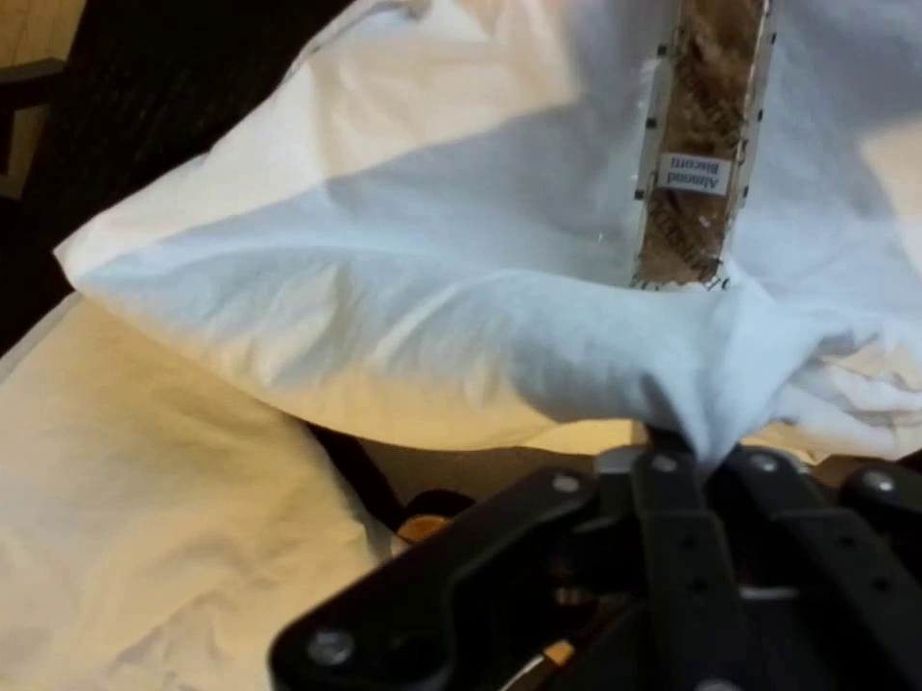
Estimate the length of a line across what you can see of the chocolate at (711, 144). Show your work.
Real size ≈ 3.6 cm
Edges: (644, 133), (748, 151)
Size in pixels = sqrt((748 - 644)^2 + (151 - 133)^2) = 106 px
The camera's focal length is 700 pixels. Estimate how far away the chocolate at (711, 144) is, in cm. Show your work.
Depth = focal length * real size / size in pixels = 700 * 3.6 / 106 = 23.8 cm
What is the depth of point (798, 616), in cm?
9.2
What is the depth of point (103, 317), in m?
0.286
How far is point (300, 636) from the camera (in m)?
0.087
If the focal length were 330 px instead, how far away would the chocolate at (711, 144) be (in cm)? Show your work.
Depth = focal length * real size / size in pixels = 330 * 3.6 / 106 = 11.2 cm
